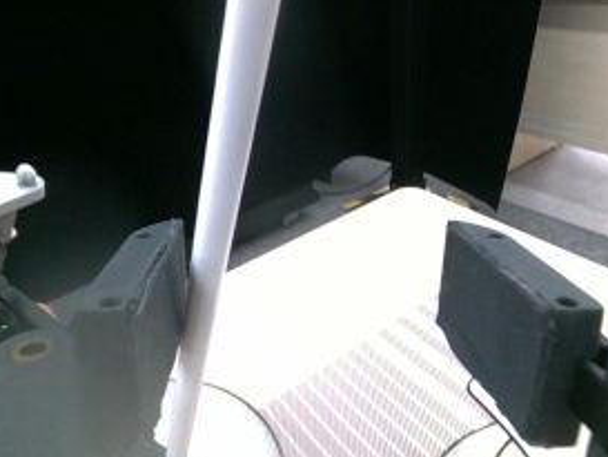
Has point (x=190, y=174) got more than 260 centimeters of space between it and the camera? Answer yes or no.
No.
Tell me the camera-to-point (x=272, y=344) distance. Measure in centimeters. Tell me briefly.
Somewhere near 41.7 centimeters.
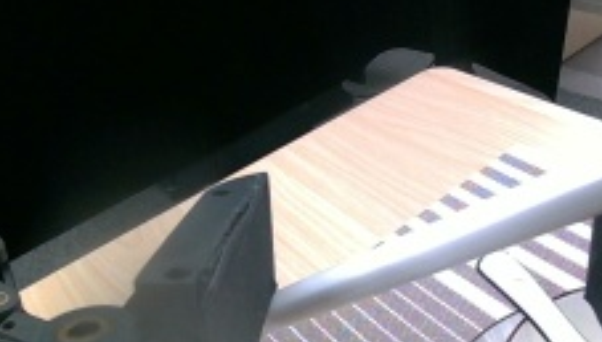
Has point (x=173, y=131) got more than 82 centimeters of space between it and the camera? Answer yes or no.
Yes.
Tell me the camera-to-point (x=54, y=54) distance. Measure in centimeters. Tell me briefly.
Somewhere near 120.3 centimeters.
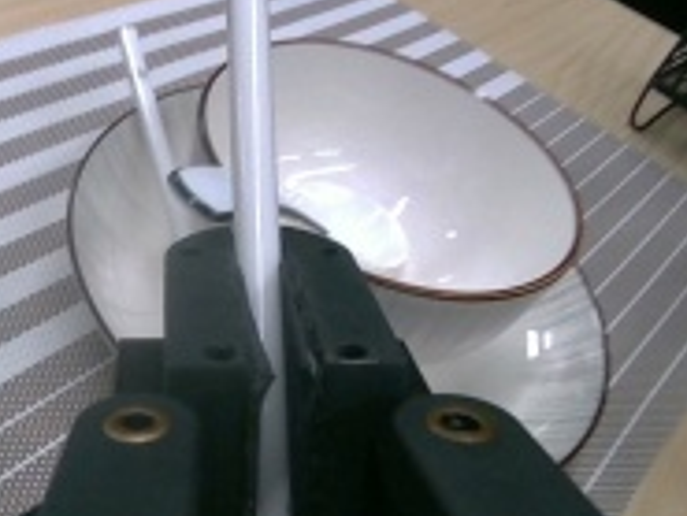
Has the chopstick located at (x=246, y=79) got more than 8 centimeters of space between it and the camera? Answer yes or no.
Yes.
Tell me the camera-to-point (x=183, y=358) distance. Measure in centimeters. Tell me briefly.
Somewhere near 7.7 centimeters.
